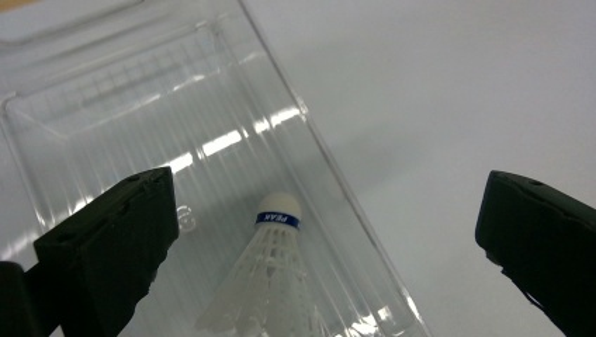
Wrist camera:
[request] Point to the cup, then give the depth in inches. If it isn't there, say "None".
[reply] None
